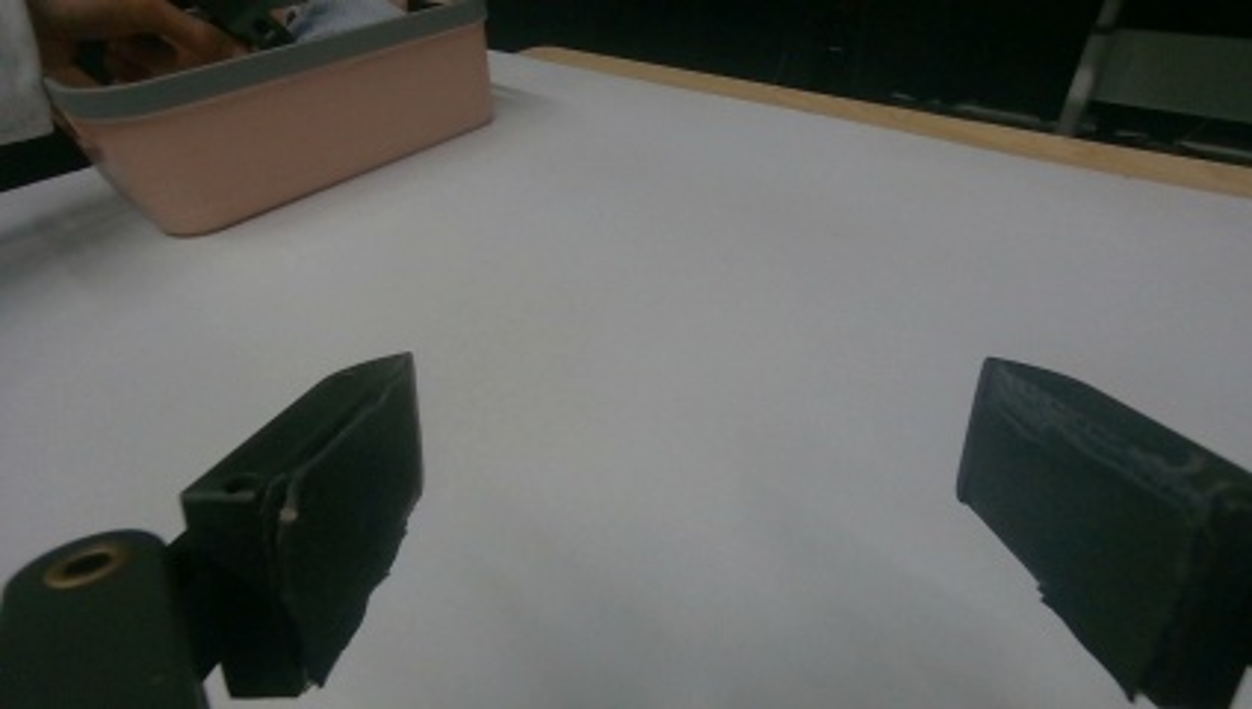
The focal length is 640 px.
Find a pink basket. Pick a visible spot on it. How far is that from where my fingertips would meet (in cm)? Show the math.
Where the fingertips would meet: at (675, 391), depth ≈ 11.2 cm
Pink basket: at (293, 125), depth ≈ 38.7 cm
Ahead = object depth − fingertip depth = 38.7 − 11.2 = 27.5 cm
Right of the fingertips ≈ -21.0 cm
Down from the fingertips ≈ -14.5 cm
Total distance = √(ahead² + right² + down²) = √(27.5² + (-21.0)² + (-14.5)²) = 37.5 cm
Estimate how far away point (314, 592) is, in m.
0.066
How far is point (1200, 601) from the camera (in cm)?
6.0
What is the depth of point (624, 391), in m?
0.254
